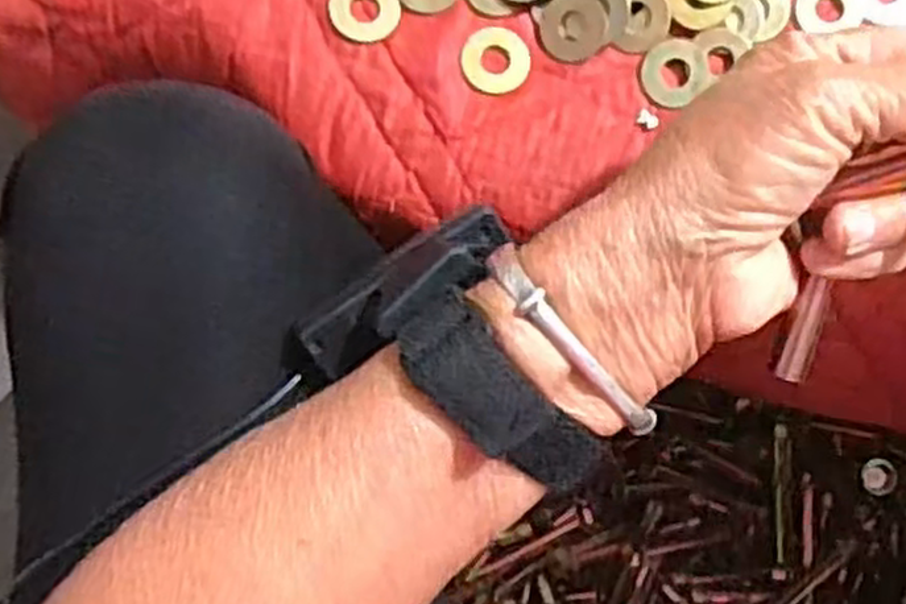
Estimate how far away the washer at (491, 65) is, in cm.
35.8
